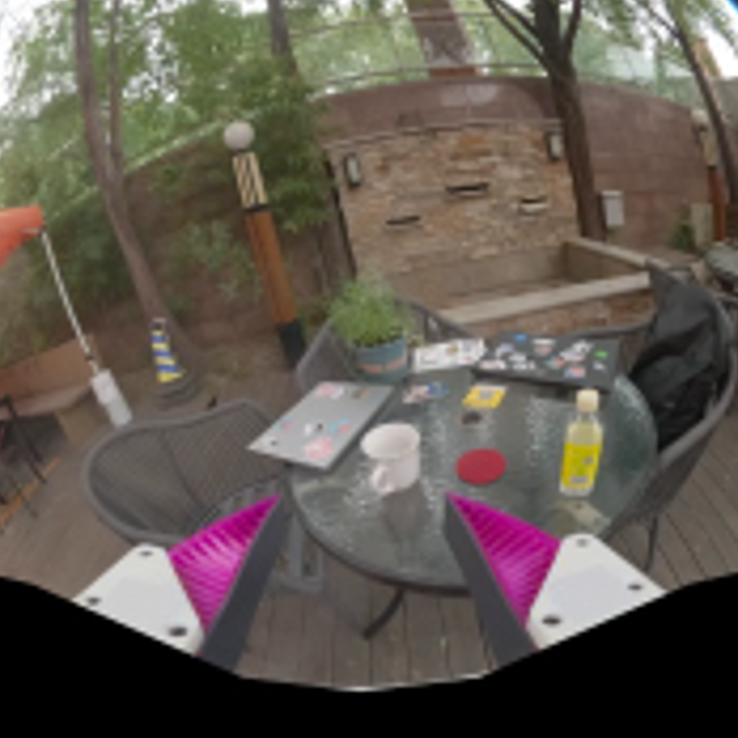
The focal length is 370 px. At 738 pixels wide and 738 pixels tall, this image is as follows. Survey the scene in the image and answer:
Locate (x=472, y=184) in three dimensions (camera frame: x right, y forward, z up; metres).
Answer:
(1.063, 3.321, 1.857)

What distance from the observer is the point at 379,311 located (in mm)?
913

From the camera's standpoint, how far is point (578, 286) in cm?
216.2

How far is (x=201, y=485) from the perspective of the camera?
1092 millimetres

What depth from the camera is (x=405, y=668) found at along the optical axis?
0.955m

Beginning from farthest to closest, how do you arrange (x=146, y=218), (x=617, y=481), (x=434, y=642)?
1. (x=146, y=218)
2. (x=434, y=642)
3. (x=617, y=481)

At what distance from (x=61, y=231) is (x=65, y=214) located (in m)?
0.196

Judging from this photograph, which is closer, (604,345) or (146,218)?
(604,345)

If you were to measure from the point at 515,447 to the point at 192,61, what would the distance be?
376.6 centimetres

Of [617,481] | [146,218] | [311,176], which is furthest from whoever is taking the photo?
[146,218]

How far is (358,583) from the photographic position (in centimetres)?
132.7

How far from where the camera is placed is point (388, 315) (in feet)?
3.016

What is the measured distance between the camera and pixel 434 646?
1.015m

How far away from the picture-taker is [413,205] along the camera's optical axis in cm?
341.8

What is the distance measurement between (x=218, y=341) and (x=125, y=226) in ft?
5.510

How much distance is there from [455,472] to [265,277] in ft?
8.376

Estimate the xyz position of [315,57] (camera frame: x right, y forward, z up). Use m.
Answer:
(-0.533, 2.754, 3.198)

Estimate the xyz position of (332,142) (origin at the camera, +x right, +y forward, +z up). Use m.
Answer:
(-0.345, 3.119, 2.207)

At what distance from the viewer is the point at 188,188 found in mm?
3035

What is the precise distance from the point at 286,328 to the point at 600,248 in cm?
305.5

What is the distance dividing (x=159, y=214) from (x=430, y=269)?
9.533 ft

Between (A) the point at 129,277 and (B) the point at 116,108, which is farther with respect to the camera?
(A) the point at 129,277

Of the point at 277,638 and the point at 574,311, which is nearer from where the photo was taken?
the point at 277,638
